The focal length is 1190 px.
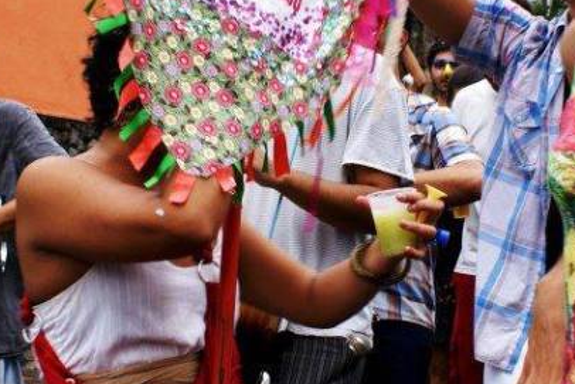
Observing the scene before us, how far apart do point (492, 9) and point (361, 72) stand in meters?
0.56

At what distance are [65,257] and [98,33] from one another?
46 centimetres

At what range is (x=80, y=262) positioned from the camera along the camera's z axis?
2434mm

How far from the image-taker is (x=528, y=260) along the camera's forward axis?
110 inches

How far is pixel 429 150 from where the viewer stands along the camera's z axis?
16.4 ft

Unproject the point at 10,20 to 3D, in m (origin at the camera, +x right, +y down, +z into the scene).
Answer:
(-3.39, -2.10, 14.71)

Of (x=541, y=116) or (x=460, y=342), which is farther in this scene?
(x=460, y=342)

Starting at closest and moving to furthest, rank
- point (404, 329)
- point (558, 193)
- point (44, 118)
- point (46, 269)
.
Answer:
point (558, 193), point (46, 269), point (404, 329), point (44, 118)

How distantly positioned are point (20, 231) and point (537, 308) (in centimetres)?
110

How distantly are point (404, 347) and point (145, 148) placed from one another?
2.13 m

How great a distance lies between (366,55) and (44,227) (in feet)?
2.43

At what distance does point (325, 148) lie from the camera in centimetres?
389

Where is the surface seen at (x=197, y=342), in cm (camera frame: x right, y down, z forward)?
(-19, 31, 251)

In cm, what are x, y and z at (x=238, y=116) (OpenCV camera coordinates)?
(-9, -14, 215)

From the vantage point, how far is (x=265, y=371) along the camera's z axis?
3.66m

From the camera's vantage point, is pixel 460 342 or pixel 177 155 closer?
pixel 177 155

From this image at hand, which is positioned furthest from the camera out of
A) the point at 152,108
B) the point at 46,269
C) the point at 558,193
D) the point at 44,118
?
the point at 44,118

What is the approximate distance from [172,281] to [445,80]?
13.3 feet

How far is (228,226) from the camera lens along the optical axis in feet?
7.83

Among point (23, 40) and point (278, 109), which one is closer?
point (278, 109)

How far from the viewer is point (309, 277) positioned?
285cm

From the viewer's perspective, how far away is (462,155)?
4.61m

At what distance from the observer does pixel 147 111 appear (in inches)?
82.7
